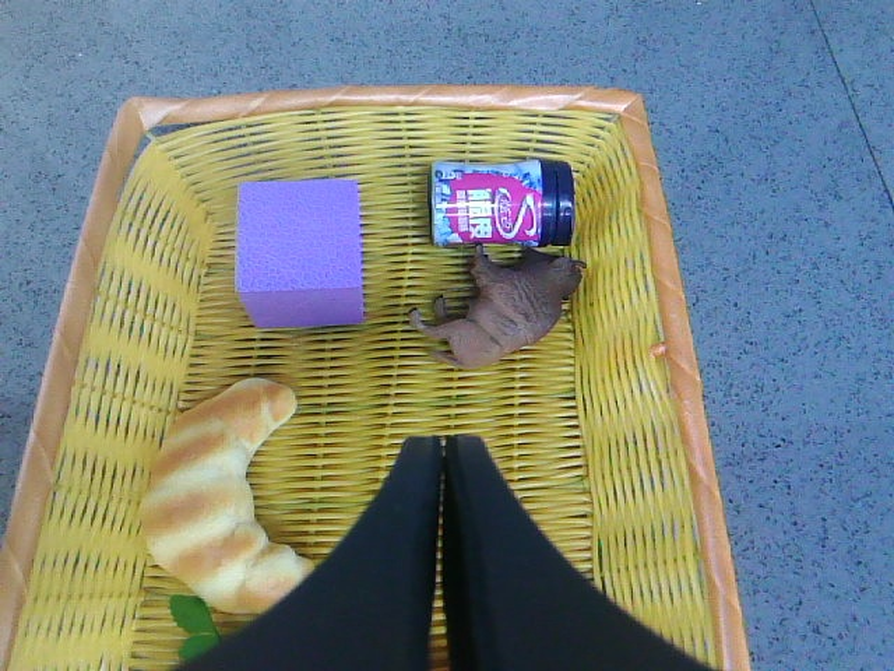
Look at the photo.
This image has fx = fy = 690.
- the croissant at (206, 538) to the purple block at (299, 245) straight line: 14 centimetres
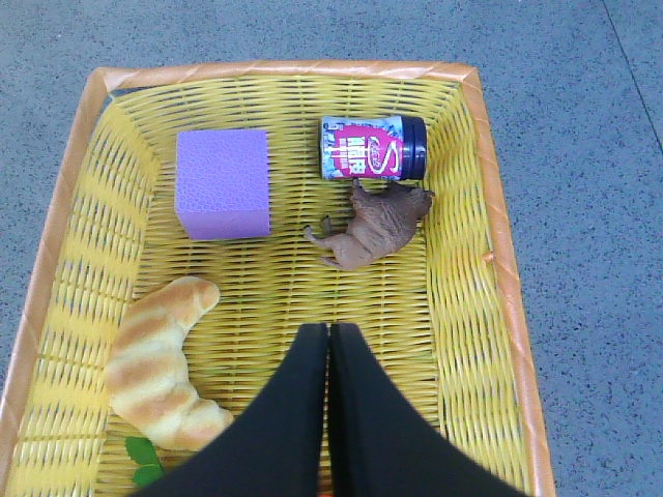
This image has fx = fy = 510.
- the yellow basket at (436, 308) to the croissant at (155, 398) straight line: 19 centimetres
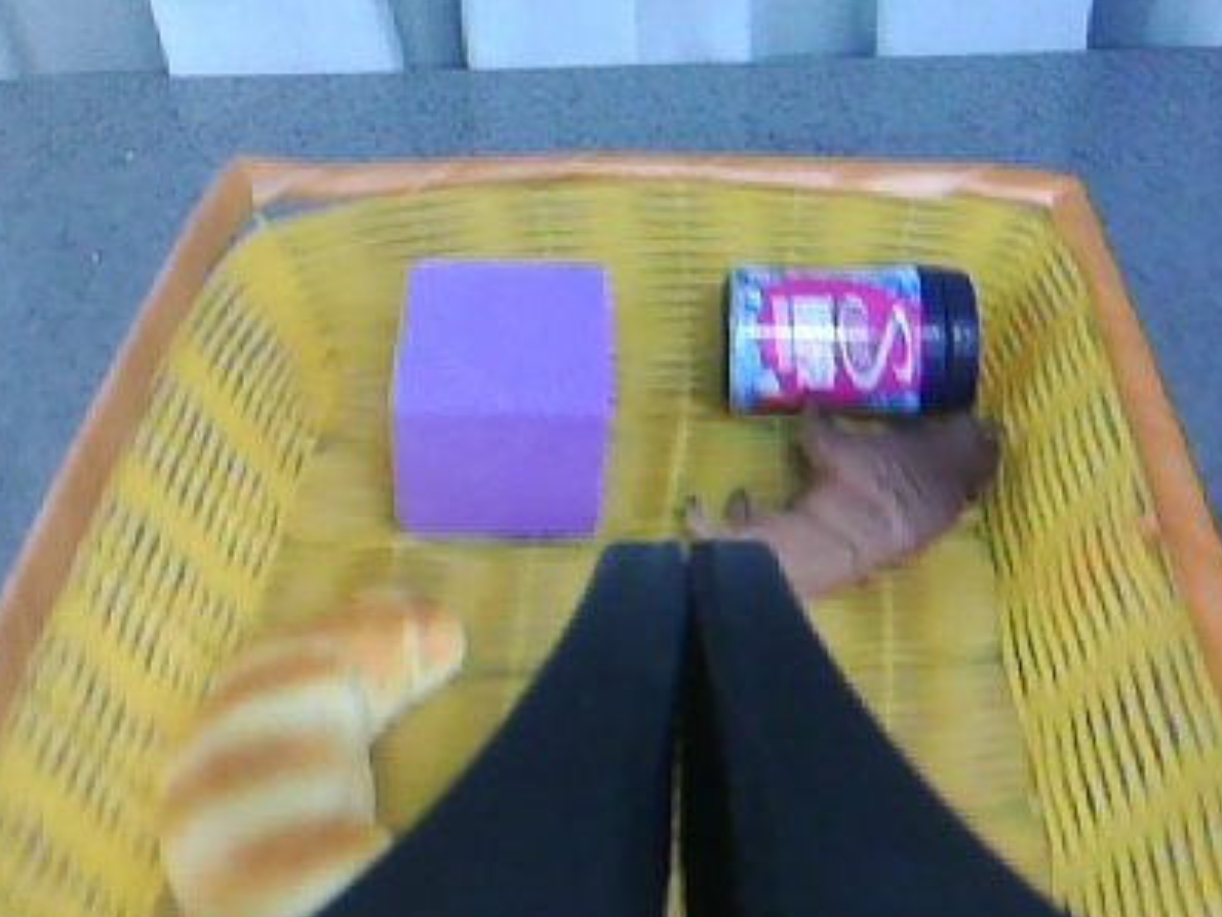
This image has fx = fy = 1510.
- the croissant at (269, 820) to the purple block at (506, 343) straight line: 14 centimetres
